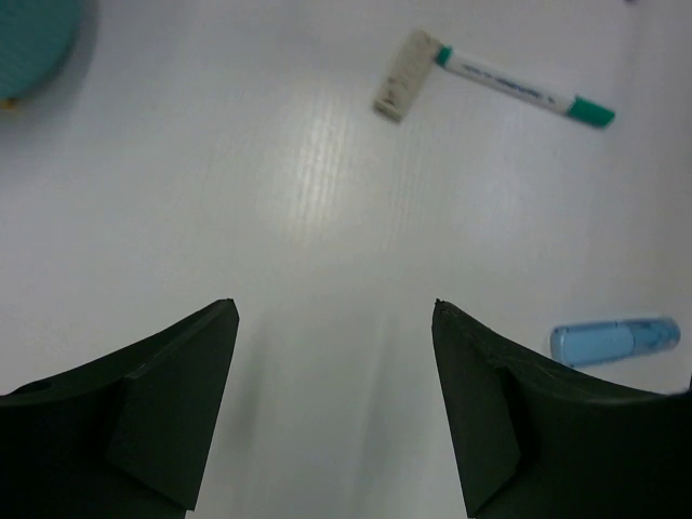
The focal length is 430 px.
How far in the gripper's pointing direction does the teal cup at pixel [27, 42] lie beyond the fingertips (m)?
around 0.143 meters
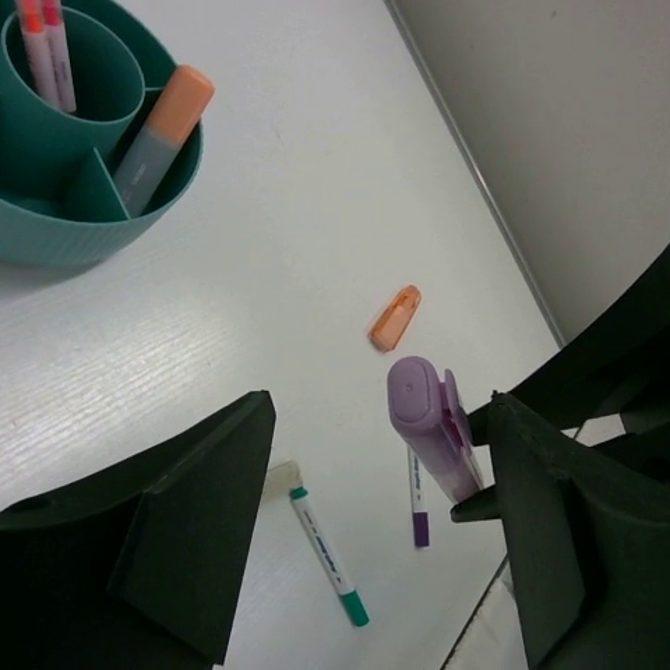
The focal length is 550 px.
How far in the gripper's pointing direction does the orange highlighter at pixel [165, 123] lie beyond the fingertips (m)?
around 0.219 meters
